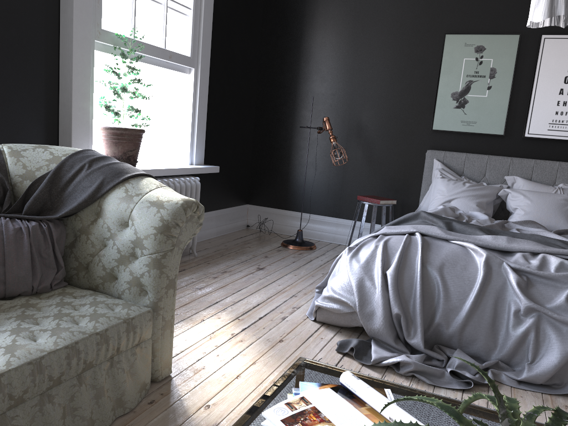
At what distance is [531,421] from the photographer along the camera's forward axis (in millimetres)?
862

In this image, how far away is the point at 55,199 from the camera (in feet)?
8.45

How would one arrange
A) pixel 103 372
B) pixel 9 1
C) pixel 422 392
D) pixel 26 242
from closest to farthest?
pixel 422 392
pixel 103 372
pixel 26 242
pixel 9 1

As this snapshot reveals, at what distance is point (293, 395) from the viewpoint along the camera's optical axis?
1.32 m

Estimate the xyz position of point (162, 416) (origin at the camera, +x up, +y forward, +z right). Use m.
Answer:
(-0.89, 2.24, -0.55)

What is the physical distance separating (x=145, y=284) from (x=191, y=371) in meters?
0.59

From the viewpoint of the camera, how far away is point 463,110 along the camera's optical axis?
18.1ft

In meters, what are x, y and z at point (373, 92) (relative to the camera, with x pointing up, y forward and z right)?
(1.57, 5.95, 1.08)

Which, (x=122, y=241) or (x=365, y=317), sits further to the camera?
(x=365, y=317)

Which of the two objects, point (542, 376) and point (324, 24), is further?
point (324, 24)

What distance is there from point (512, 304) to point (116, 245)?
235cm

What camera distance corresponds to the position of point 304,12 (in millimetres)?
6173

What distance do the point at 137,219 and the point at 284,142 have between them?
13.9 feet

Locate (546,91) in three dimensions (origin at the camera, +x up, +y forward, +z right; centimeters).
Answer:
(138, 519, 276)

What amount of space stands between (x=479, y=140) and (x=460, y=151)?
23cm

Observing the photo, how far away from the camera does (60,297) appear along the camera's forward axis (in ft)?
7.69

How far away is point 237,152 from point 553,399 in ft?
15.0

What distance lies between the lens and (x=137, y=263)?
2.47 meters

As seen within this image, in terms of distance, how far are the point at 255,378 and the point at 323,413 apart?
1576 millimetres

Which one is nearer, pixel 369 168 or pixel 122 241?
pixel 122 241

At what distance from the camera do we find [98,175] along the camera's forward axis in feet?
8.50

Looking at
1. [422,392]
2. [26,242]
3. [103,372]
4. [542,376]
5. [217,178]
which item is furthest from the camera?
[217,178]

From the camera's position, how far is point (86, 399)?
203 centimetres
